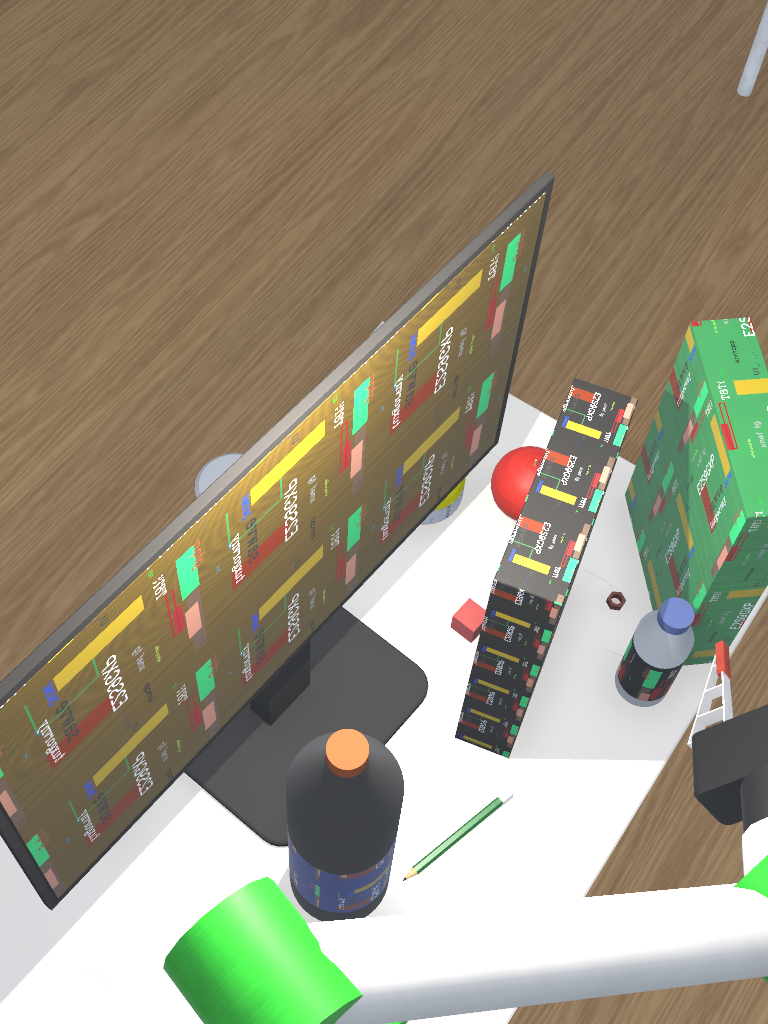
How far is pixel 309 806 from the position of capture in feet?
3.284

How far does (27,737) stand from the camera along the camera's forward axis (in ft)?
2.751

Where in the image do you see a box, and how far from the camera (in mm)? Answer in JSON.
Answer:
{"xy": [707, 483], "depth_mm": 1182}

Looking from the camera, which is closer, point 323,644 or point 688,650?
point 688,650

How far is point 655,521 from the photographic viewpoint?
4.400 ft

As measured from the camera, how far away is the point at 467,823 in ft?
4.104

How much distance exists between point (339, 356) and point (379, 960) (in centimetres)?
162.9

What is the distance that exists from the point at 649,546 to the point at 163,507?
1.027 m

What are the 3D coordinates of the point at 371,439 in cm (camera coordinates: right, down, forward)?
(-0.9, -5.3, 101.5)

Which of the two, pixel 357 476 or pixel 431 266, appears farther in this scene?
pixel 431 266

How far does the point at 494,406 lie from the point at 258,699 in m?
0.337

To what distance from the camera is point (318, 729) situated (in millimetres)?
1287

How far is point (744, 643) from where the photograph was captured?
2120mm

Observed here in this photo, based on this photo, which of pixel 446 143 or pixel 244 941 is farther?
pixel 446 143

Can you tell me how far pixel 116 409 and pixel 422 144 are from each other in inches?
31.59

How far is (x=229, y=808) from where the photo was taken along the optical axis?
1.247m

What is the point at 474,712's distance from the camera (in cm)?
123.4

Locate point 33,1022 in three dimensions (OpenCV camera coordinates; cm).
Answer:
(-29.1, 42.4, 115.6)
